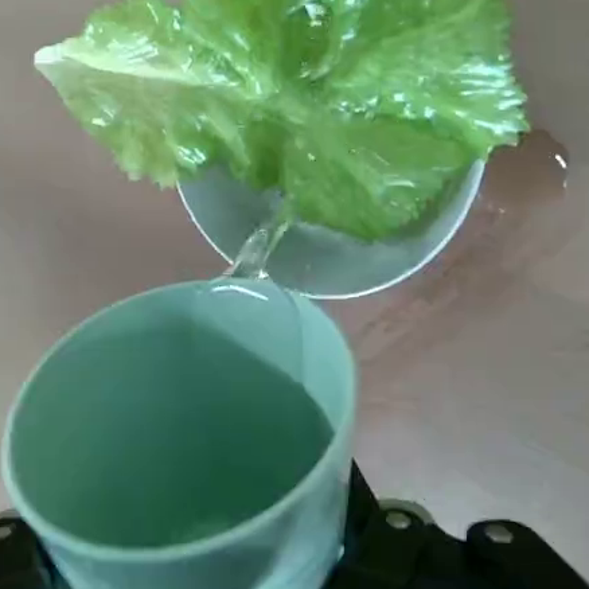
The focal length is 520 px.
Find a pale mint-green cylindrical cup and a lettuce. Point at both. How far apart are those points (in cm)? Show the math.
Pale mint-green cylindrical cup: pixel (180, 429), depth ≈ 15.1 cm
Lettuce: pixel (346, 78), depth ≈ 16.4 cm
Difference in the image plane ≈ 11.8 cm
Depth difference = 16.4 − 15.1 = 1.3 cm
Straight-line distance = √(difference in the image plane² + depth difference²) = √(11.8² + 1.3²) = 11.9 cm
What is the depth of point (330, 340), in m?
0.118
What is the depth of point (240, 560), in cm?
8.3
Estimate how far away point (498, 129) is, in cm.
15.1
